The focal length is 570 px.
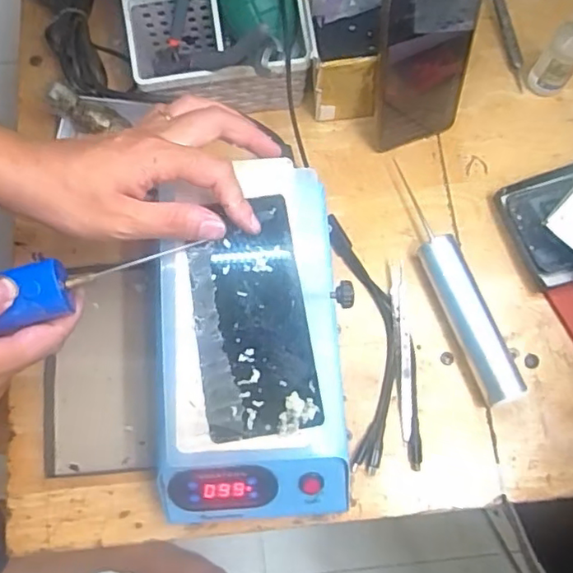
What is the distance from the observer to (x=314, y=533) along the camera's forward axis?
1.065m

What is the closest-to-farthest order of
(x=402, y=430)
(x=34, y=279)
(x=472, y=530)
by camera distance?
(x=34, y=279), (x=402, y=430), (x=472, y=530)

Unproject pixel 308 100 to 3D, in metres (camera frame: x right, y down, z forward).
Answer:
(0.021, -0.179, 0.552)

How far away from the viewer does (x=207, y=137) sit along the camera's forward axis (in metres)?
0.378

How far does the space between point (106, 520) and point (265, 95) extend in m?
0.384

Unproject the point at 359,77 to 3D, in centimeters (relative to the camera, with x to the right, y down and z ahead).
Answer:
(6.0, -17.3, 47.6)

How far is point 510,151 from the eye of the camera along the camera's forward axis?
528 mm

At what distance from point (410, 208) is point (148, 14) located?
0.285 m

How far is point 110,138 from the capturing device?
35.1 centimetres

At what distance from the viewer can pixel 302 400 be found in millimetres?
341

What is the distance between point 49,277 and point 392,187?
0.310 metres

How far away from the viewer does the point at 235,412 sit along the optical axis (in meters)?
0.344

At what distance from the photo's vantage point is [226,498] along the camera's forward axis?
1.324 ft

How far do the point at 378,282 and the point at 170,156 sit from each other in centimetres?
23.1

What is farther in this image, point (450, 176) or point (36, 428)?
point (450, 176)

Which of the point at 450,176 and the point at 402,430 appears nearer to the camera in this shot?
the point at 402,430

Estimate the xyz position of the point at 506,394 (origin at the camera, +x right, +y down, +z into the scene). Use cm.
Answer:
(17.0, 8.3, 44.3)

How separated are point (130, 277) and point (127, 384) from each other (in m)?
0.092

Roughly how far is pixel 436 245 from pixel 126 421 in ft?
0.967

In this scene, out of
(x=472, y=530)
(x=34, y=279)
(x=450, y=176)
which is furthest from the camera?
(x=472, y=530)

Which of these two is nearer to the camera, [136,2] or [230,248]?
[230,248]

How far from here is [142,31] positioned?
1.694ft

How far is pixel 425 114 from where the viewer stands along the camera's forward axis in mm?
534
